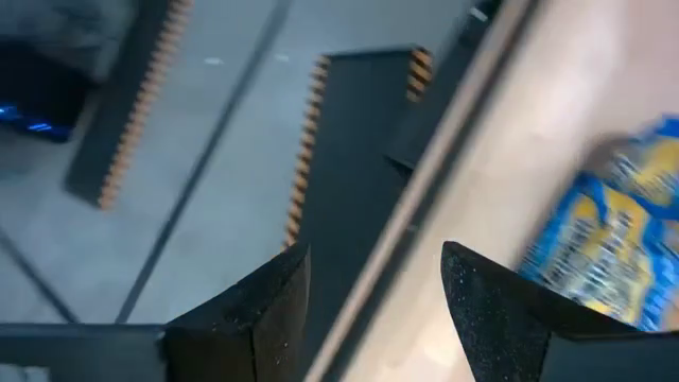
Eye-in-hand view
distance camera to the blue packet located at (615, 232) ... 25.4 cm
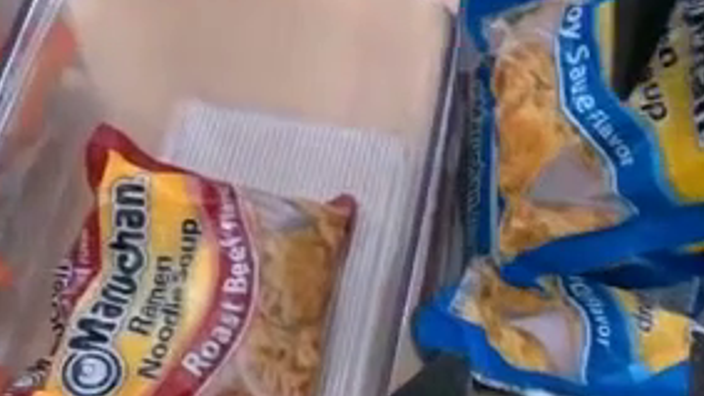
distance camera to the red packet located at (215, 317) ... 33.4 cm
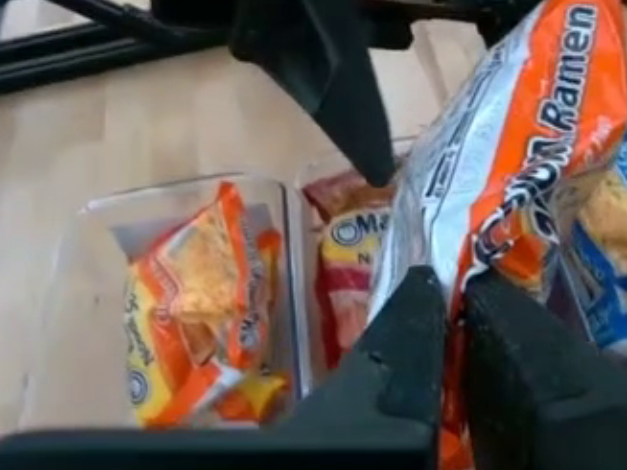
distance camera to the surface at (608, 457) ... 4.6 cm
